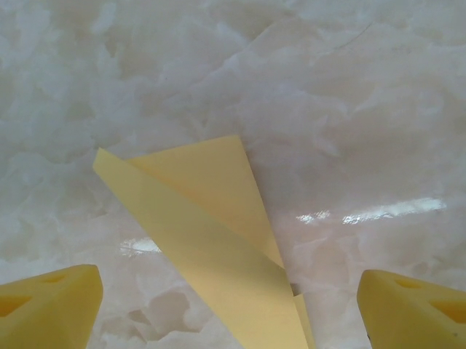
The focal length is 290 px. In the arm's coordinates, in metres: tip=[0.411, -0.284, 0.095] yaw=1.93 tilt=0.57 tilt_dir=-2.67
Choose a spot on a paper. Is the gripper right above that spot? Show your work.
Paper: pixel (206, 194)
Spot straight below the gripper: (239, 248)
Gap right in the image ~ -0.019 m
Gap up in the image ~ 0.032 m
Image right, in the arm's axes = (cos(yaw), sin(yaw)) = (cos(1.93), sin(1.93)) = (-0.352, 0.936)
Image up, in the arm's axes = (-sin(yaw), cos(yaw)) = (-0.936, -0.352)
Move = gap right * image right + gap up * image up = -0.019 * (-0.352, 0.936) + 0.032 * (-0.936, -0.352) = (-0.023, -0.029) m
Target = tip + move = (0.411, -0.284) + (-0.023, -0.029) = (0.388, -0.313) m
Distance to move = sqrt((-0.023)**2 + (-0.029)**2) = 0.037 m
Lined up (within 0.02 m)? 0.037 >= 0.02, so no
